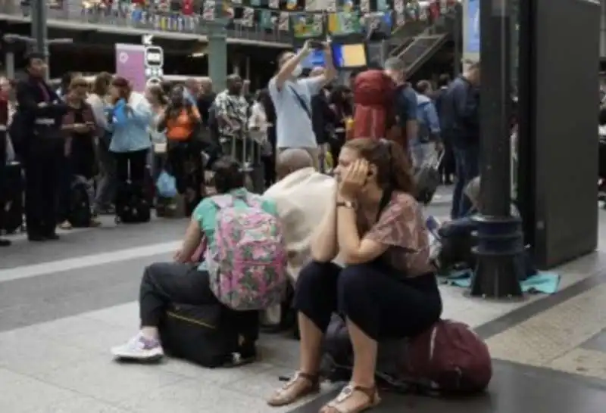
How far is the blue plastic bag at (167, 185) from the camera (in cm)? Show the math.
Opposite edges: (164, 169), (164, 197)
Real span: about 36.2 cm
Span in the image = 197 - 169 = 28 px
Focal length: about 890 px
Depth = focal length * real span / span in the image = 890 * 36.2 / 28 = 1150.6 cm
